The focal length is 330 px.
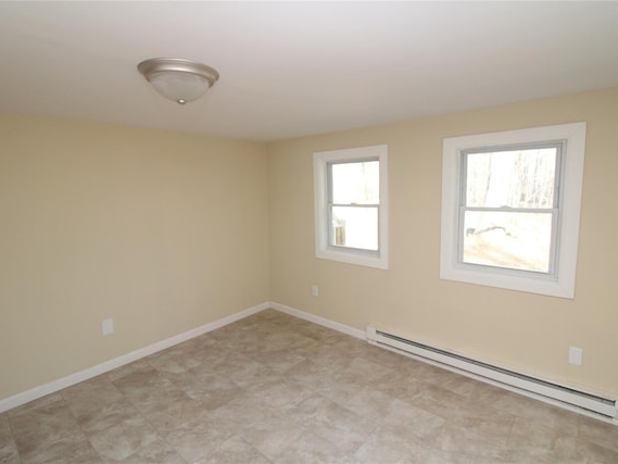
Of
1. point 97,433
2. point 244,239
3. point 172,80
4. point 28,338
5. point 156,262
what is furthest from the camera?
point 244,239

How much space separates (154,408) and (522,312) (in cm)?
298

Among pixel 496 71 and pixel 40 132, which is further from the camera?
pixel 40 132

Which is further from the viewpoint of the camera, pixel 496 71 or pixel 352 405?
pixel 352 405

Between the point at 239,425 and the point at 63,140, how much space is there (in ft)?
8.79

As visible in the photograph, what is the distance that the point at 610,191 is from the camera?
218 centimetres

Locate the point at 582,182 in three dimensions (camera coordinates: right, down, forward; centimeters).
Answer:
(189, -34, 226)

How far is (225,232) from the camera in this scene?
4.11m

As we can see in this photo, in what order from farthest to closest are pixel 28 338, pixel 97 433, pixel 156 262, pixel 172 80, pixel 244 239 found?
pixel 244 239 → pixel 156 262 → pixel 28 338 → pixel 97 433 → pixel 172 80

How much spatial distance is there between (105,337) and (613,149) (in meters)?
4.34

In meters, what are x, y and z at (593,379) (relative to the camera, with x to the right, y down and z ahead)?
(2.04, 1.06, 2.35)

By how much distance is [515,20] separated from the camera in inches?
49.6

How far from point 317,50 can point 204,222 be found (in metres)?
2.77

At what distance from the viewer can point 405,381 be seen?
2835 mm

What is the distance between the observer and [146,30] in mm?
1315

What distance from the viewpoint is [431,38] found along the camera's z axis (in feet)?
4.60

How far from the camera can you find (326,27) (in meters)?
1.30

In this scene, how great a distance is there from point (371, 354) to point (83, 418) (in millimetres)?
2447

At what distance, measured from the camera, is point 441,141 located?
9.53 feet

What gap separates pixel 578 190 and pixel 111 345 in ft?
13.5

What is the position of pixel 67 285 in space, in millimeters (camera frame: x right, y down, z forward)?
(-2089, 463, 2941)

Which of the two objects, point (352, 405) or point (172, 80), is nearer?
point (172, 80)

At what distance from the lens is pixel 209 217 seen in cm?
393
